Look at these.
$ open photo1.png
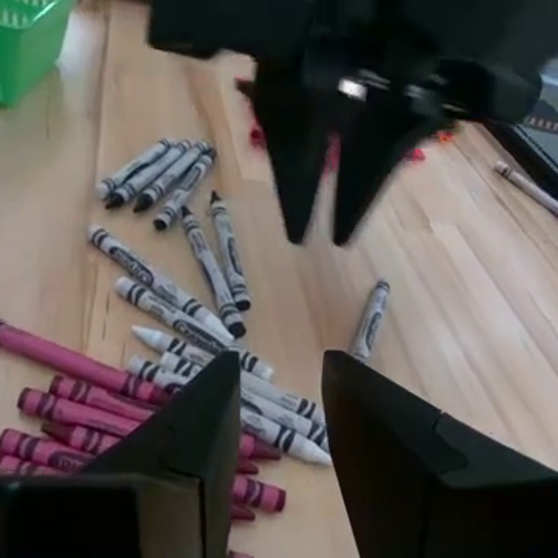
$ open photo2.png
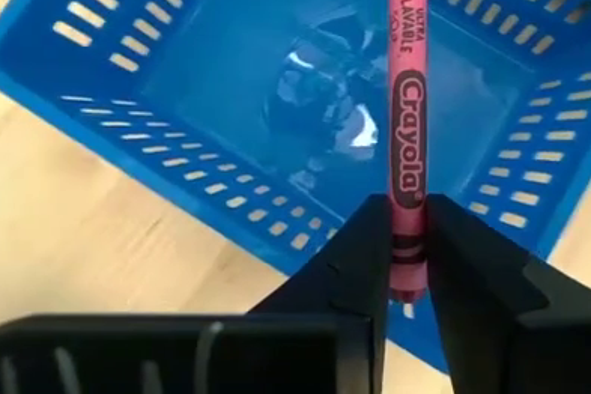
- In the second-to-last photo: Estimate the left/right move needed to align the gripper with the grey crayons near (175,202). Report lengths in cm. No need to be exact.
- Roughly 5 cm to the left.
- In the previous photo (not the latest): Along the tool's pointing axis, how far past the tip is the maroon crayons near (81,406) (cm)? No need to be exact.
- 6 cm forward.
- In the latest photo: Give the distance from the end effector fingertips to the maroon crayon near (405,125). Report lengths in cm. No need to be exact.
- Approximately 2 cm.
